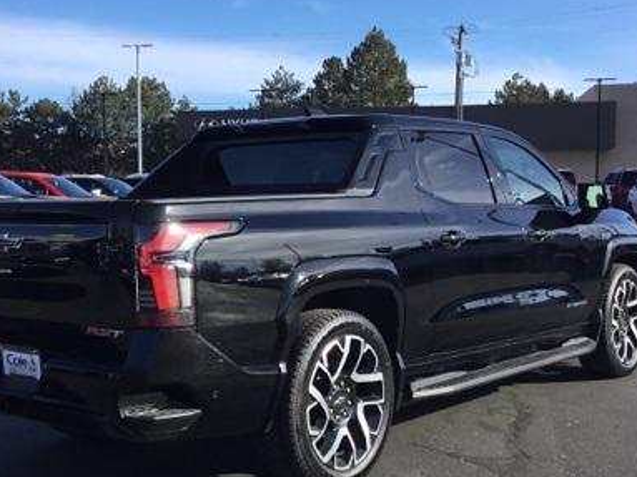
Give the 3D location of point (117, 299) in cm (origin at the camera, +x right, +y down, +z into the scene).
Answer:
(-85, 26, 382)

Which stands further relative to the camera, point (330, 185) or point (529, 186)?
point (529, 186)

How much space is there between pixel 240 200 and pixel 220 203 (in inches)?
5.3

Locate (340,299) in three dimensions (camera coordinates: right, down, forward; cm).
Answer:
(11, 31, 466)

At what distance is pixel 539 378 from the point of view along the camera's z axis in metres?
7.22

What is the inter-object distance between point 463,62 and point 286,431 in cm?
5090

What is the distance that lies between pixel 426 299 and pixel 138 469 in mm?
1815

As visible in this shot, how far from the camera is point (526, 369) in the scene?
235 inches

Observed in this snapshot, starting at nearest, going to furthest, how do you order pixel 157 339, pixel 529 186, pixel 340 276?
pixel 157 339 → pixel 340 276 → pixel 529 186

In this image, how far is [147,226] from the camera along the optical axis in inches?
148

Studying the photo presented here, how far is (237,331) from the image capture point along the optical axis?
400cm

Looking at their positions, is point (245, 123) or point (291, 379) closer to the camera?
point (291, 379)

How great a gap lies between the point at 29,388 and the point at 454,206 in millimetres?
2635

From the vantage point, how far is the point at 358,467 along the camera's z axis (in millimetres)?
4593

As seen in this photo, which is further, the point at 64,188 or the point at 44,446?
the point at 64,188

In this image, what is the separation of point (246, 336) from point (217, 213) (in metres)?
0.56

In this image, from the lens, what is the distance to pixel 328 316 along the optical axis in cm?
445

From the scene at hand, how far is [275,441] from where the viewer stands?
424 cm

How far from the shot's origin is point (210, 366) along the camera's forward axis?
3894mm

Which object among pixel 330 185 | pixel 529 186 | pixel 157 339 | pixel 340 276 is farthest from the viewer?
pixel 529 186

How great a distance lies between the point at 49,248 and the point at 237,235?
0.84 m

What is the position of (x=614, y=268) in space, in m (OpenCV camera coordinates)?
(2.27, 0.23, 7.16)

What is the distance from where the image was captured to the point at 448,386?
5202 mm
